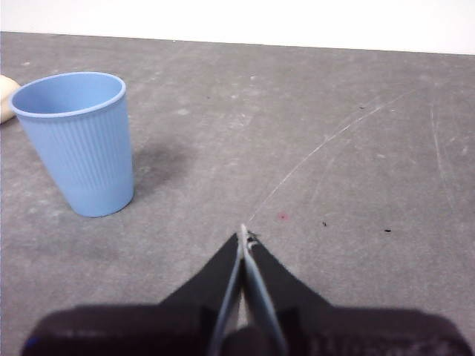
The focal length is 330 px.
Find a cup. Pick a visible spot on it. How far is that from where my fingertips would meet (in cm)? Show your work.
Where the fingertips would meet: at (243, 241), depth ≈ 13.4 cm
Cup: at (71, 114), depth ≈ 22.9 cm
Ahead = object depth - fingertip depth = 22.9 - 13.4 = 9.5 cm
Right of the fingertips ≈ -11.7 cm
Down from the fingertips ≈ -6.8 cm
Total distance = sqrt(ahead^2 + right^2 + down^2) = sqrt(9.5^2 + (-11.7)^2 + (-6.8)^2) = 16.5 cm
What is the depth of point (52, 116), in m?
0.223
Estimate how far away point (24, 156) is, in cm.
37.4
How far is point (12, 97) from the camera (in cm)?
25.3
